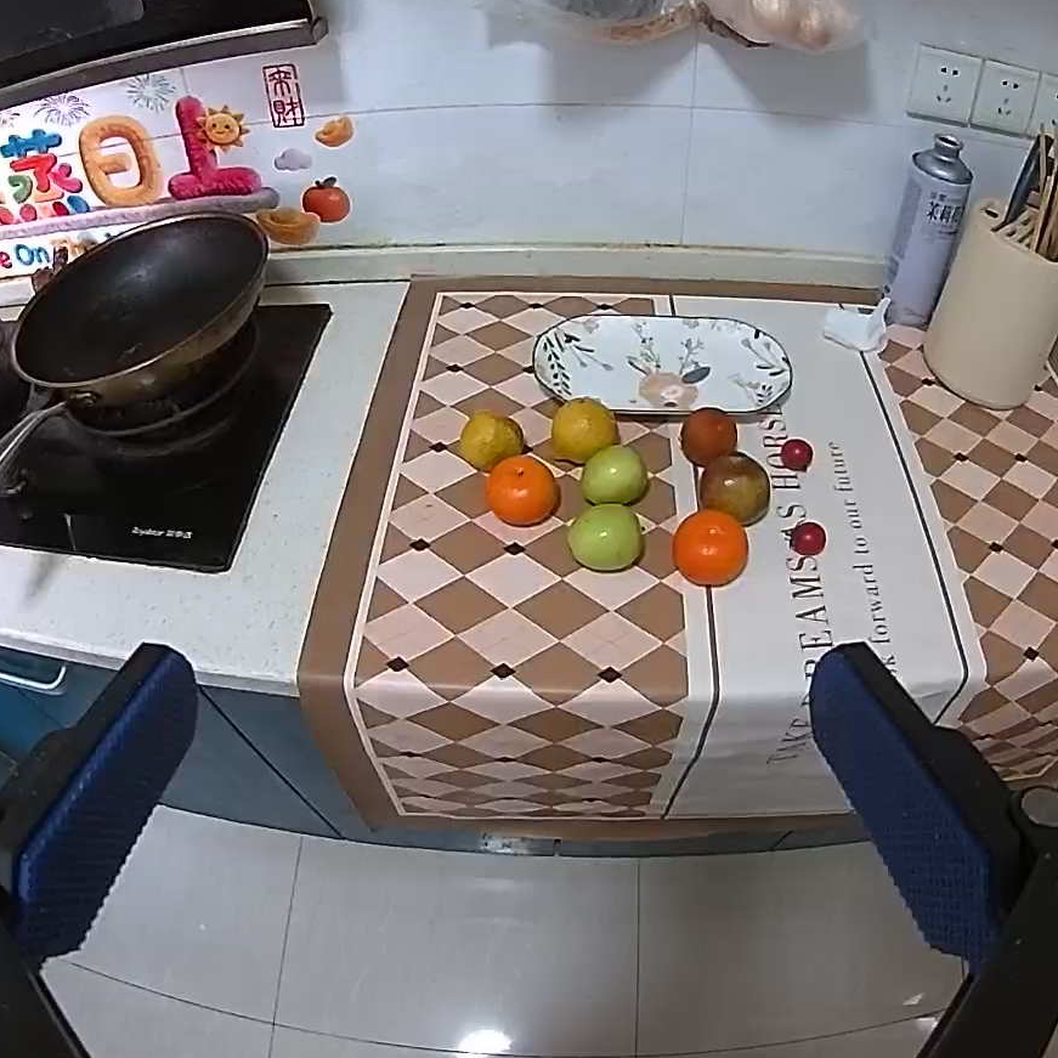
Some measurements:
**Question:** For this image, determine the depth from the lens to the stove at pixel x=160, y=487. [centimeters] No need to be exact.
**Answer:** Maybe 71 centimeters.

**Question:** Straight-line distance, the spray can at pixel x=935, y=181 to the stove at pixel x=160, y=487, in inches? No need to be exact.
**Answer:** About 36 inches apart.

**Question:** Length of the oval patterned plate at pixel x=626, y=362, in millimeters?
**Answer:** It measures roughly 284 millimeters.

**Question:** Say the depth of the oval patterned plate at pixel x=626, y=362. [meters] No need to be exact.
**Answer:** I'd say 0.81 meters.

